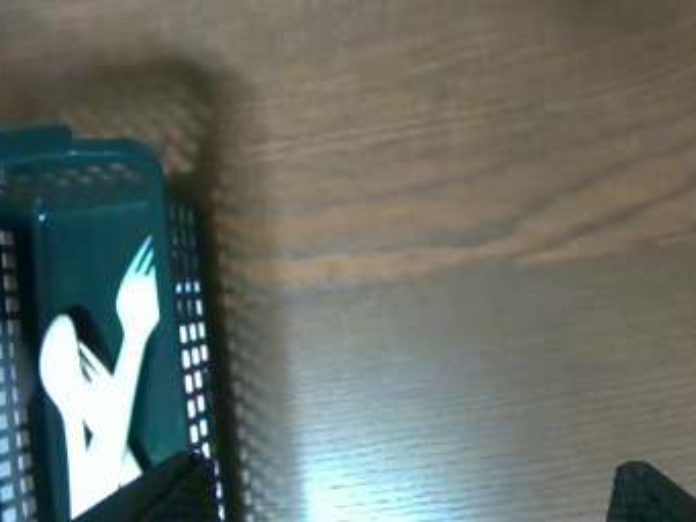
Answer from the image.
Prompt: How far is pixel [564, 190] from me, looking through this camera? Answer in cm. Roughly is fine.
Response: 36 cm

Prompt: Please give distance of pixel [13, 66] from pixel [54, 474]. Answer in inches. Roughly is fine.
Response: 9 in

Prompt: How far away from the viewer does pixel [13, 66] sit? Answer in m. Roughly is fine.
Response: 0.41 m

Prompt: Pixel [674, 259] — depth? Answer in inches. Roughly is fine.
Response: 14 in

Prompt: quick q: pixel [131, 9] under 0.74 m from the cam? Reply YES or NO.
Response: YES

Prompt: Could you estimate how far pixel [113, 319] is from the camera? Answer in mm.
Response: 388 mm

